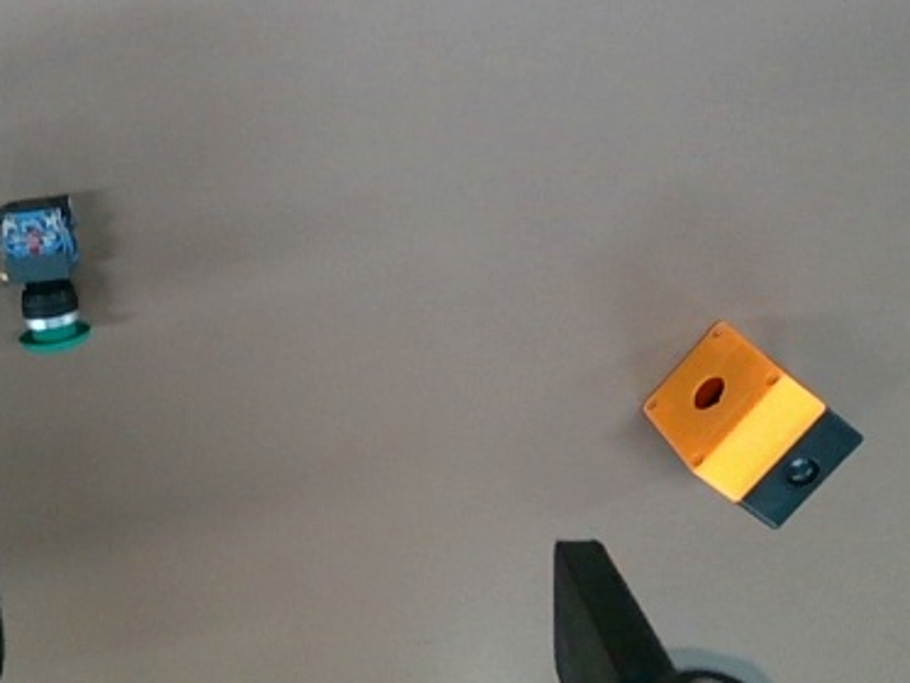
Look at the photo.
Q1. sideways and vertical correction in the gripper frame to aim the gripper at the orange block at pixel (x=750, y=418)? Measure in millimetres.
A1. right: 229 millimetres, down: 84 millimetres

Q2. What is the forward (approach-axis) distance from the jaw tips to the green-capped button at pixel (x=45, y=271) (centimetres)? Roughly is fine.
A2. 33 centimetres

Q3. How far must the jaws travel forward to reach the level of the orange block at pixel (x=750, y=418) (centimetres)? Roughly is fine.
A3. 32 centimetres

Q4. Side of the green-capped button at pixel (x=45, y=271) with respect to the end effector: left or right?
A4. left

